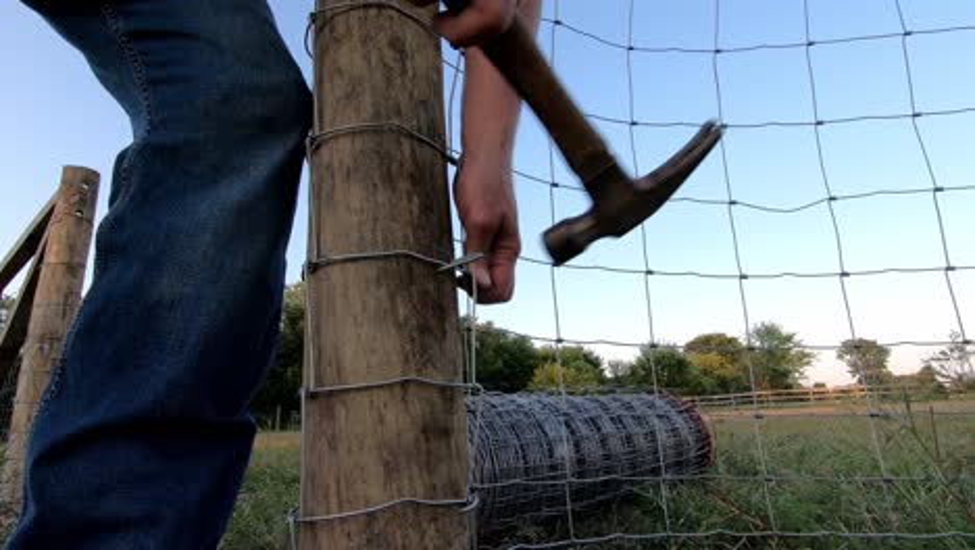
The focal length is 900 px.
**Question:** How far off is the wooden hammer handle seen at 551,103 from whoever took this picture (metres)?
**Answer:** Around 0.610 m

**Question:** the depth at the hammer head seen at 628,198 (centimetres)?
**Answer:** Around 63.7 cm

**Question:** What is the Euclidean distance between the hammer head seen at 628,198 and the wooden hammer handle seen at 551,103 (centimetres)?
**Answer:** Around 8.9 cm

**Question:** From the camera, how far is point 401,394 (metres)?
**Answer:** Around 0.626 m

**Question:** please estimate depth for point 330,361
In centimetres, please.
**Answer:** Around 63.9 cm

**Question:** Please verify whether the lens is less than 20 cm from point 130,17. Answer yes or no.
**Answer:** No

